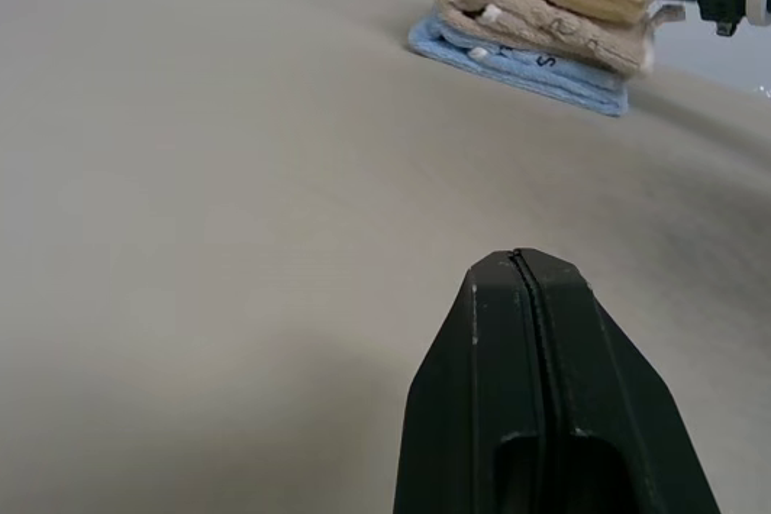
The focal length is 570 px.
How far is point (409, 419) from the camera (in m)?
0.064
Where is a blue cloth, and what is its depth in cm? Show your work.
Location: (577, 83)
Opposite edges: (412, 28), (627, 100)
Apparent size = sqrt((627 - 412)^2 + (100 - 28)^2) = 227 px
Real size ≈ 15.8 cm
Depth = focal length * real size / apparent size = 570 * 15.8 / 227 = 39.7 cm
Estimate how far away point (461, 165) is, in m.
0.266
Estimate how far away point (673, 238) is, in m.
0.261
